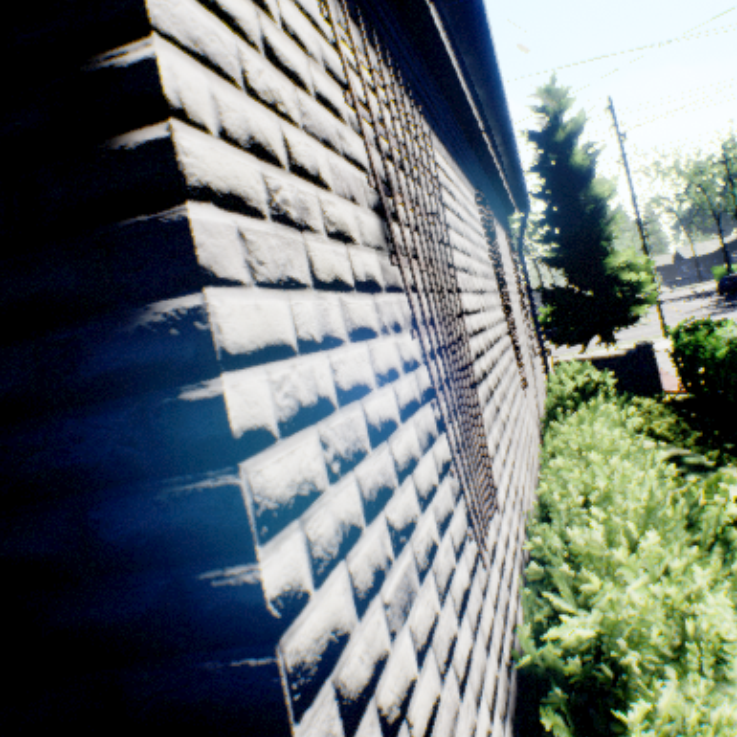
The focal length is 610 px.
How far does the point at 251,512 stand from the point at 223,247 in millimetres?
365

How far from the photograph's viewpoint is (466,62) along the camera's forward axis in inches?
147

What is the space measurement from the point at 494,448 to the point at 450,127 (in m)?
2.48

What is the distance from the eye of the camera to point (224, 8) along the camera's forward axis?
1034 mm

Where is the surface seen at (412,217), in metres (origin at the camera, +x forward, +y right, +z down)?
(2.25, 0.17, -0.58)

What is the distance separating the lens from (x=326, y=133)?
1446mm

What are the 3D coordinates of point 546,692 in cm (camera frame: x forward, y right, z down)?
(229, 65, 114)

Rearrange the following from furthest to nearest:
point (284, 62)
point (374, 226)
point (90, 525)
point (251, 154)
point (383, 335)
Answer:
point (374, 226), point (383, 335), point (284, 62), point (251, 154), point (90, 525)

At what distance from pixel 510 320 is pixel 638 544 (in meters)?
2.99

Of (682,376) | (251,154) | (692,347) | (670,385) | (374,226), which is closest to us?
(251,154)

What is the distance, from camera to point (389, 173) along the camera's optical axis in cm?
189

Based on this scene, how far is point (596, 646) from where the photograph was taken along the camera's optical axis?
2247mm

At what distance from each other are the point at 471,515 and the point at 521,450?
233 centimetres

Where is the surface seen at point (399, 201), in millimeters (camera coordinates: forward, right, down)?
(1990, 106, -561)

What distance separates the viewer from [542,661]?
226 centimetres

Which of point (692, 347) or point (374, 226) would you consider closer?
point (374, 226)

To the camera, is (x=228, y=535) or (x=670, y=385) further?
(x=670, y=385)

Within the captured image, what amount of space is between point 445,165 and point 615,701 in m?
2.71

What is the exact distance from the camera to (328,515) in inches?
42.3

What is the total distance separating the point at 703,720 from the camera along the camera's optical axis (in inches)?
75.2

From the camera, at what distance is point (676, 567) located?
2.34 metres

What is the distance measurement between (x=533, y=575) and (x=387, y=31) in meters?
2.54

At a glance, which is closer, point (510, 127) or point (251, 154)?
point (251, 154)
